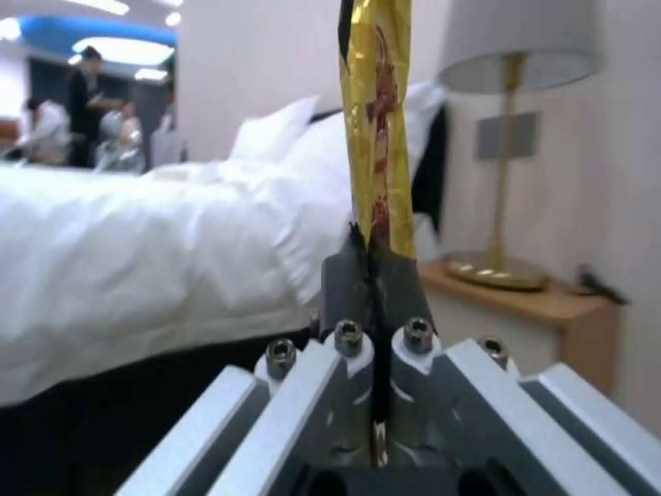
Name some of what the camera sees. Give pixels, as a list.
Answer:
- gold wrapper (379,131)

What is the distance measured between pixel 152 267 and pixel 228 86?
6.162ft

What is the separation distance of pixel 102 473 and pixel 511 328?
0.836 m

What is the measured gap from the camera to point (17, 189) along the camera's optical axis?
0.531 meters

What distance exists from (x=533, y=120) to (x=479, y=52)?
0.385 metres

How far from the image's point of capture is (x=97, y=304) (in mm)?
533

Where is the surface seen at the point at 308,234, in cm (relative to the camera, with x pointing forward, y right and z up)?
(69.6, -4.7, 2.4)

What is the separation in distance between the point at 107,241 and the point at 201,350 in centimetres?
24.1

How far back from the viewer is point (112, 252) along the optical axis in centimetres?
55.4

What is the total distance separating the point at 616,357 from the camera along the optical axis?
777 millimetres

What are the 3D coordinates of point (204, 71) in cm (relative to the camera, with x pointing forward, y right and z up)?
(243.3, -92.2, 97.0)

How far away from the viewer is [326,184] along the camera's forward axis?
74.7cm

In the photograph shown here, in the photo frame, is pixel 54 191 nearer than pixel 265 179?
Yes

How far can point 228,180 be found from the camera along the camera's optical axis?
79.0 cm

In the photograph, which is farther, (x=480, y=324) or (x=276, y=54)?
(x=276, y=54)

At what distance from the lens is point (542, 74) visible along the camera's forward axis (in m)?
0.774

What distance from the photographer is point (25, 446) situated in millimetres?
585
